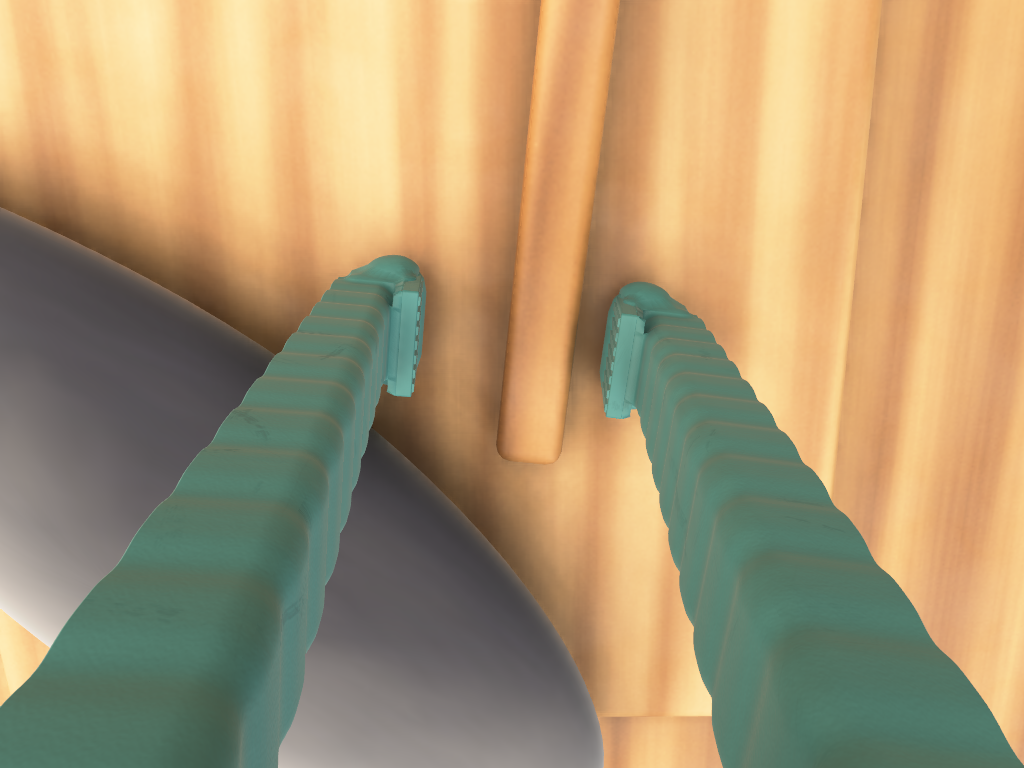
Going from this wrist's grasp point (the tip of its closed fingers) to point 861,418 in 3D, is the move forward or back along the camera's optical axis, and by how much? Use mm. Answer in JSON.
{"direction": "forward", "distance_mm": 47}

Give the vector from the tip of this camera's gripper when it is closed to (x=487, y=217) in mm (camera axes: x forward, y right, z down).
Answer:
(2, -10, -45)

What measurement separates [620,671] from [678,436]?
212 mm

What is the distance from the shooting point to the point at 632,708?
364 mm

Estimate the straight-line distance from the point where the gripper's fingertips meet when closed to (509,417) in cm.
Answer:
3.2

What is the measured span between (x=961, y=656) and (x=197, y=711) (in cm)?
40.7

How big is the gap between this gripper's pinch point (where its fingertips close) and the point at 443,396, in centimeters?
4.4

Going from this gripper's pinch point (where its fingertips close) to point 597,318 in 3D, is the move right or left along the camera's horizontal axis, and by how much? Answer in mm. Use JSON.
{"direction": "right", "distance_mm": 33}

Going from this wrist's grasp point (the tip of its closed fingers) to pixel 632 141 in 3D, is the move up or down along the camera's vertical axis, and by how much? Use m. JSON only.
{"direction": "up", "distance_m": 0.072}

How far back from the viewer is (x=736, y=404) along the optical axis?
0.187m

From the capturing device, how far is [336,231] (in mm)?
307

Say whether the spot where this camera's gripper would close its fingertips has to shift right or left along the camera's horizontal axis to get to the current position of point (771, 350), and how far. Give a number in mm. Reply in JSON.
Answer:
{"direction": "right", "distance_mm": 104}

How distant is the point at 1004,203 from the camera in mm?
324

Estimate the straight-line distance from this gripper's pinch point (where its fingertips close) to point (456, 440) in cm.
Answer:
5.6

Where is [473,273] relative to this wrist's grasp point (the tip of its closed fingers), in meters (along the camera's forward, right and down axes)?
(0.008, -0.016, -0.024)

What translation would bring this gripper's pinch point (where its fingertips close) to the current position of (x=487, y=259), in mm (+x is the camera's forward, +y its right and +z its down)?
(7, -11, -30)

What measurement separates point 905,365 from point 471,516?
20.0 cm

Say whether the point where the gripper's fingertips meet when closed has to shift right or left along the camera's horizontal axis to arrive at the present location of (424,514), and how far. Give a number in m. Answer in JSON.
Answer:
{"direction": "left", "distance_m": 0.031}

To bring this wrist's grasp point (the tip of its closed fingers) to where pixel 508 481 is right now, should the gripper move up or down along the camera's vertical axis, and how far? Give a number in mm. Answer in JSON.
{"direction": "down", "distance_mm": 61}

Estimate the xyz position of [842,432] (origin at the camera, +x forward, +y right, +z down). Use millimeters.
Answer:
(351, 148, 22)
